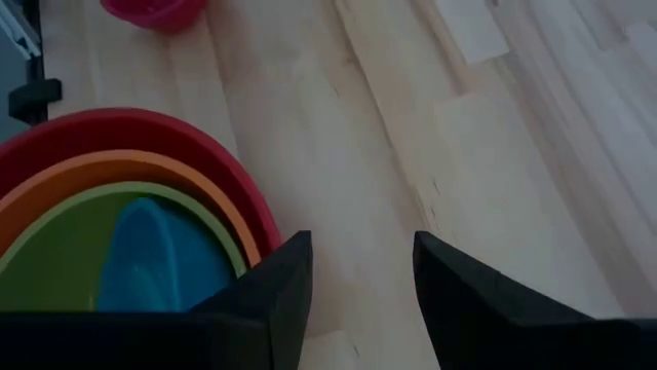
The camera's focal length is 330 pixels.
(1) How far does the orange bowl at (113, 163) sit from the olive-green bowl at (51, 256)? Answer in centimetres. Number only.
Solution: 8.7
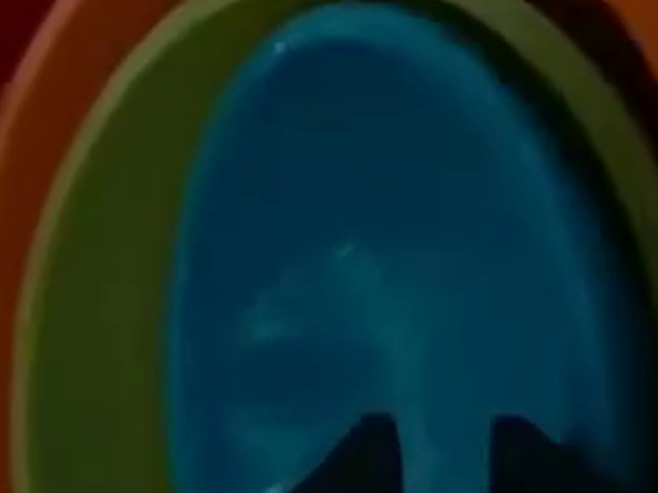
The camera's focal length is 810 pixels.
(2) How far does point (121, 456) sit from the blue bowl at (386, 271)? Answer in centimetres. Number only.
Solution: 9.5
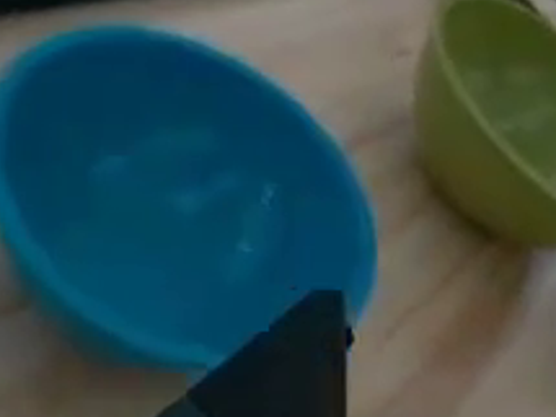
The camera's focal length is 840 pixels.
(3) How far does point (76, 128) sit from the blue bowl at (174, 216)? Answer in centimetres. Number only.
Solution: 5.6
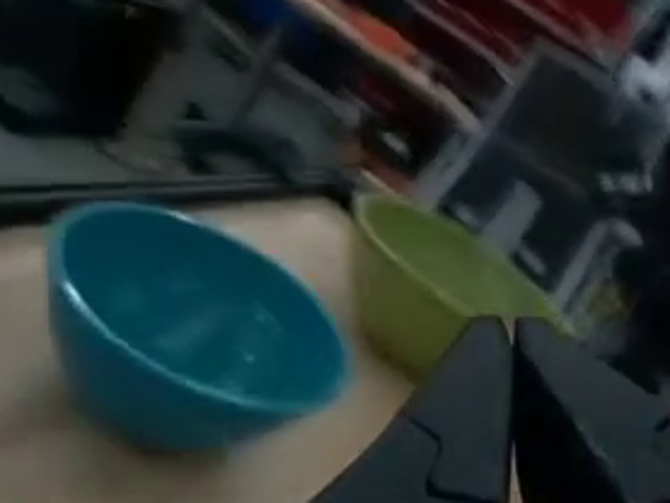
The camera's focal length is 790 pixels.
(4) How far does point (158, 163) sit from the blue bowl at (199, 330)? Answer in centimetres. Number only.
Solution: 274.5
